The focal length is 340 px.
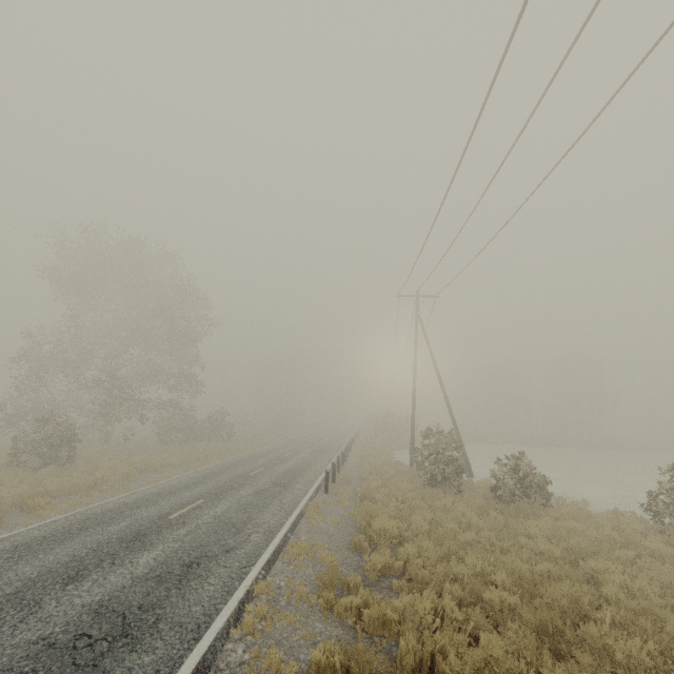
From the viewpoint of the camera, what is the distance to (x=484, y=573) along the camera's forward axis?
25.3 ft

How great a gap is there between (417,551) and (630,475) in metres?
26.8

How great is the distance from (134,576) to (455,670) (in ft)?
20.4

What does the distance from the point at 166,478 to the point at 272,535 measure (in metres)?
10.8

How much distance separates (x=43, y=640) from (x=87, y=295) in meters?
28.3

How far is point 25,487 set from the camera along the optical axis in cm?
1331

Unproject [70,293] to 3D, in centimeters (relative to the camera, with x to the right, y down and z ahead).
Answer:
(-2134, -349, 2694)

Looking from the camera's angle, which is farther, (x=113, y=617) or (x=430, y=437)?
(x=430, y=437)

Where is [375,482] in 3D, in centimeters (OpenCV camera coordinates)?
(184, 699, 1614)

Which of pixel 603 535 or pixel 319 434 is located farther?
pixel 319 434

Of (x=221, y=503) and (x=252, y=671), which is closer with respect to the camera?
(x=252, y=671)

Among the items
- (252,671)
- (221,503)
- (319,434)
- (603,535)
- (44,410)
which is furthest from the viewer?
(319,434)

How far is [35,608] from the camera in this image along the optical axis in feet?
18.8

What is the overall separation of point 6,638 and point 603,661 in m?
8.69

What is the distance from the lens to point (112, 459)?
2083 centimetres

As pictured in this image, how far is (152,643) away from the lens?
16.6ft

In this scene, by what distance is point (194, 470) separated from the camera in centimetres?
2005

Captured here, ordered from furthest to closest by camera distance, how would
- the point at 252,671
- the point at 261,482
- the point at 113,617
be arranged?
1. the point at 261,482
2. the point at 113,617
3. the point at 252,671

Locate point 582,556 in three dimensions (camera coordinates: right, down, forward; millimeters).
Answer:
(6550, 5849, 8977)

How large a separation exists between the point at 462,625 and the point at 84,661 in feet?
20.1

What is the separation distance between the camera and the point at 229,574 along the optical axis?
286 inches

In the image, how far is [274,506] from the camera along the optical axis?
1238 centimetres

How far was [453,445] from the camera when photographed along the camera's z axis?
1895 centimetres
